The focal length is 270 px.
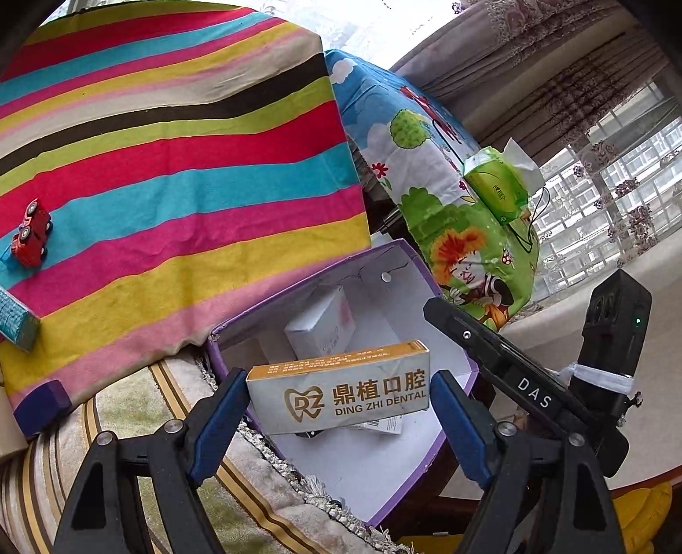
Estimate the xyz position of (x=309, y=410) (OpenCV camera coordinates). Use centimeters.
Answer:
(-1.3, 5.6, 10.4)

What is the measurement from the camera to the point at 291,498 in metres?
0.118

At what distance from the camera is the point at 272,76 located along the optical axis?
0.317m

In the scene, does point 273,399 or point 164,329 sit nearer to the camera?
point 273,399

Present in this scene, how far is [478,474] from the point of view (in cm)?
5.6

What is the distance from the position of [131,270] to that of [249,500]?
19.2 cm

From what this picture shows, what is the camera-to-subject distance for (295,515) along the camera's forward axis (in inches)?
4.20

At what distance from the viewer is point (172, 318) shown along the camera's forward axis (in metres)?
0.180

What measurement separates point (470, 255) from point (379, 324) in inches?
7.91

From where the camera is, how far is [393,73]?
25.56 inches

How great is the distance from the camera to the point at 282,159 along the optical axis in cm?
33.6

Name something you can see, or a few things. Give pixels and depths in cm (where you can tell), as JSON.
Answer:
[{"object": "striped cloth", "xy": [168, 169], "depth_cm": 23.4}, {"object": "Ding Zhi Dental box", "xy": [339, 391], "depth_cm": 10.4}, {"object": "red toy car", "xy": [31, 233]}, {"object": "teal box", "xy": [9, 316]}, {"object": "purple storage box", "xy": [414, 271], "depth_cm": 39.5}]

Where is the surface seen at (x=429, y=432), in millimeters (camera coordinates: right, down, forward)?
(117, 201, 299)

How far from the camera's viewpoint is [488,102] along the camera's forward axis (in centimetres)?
80.3

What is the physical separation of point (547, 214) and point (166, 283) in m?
1.862

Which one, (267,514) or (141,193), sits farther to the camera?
(141,193)

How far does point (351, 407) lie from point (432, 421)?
0.285 meters

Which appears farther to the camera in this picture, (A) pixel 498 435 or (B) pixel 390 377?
(B) pixel 390 377
